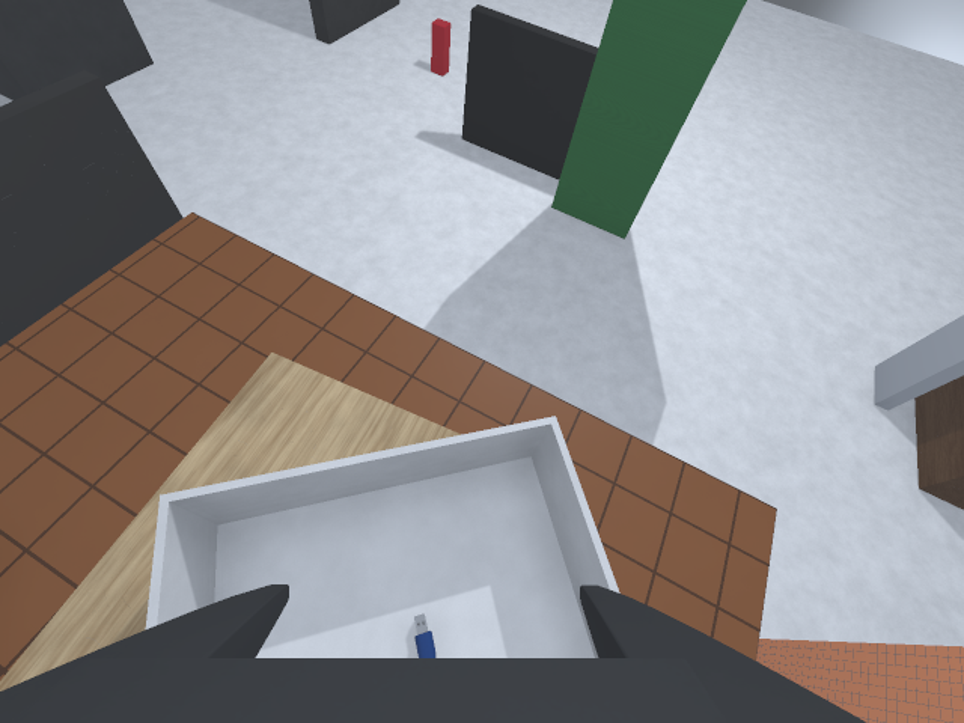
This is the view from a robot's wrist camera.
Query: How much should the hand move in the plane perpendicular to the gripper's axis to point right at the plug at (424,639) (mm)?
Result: 27 millimeters left, 147 millimeters down
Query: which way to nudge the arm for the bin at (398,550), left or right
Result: Left
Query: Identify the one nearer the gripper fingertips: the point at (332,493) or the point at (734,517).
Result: The point at (332,493)
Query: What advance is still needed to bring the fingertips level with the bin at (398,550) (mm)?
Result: Approx. 237 millimeters
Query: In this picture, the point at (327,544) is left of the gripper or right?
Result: Left
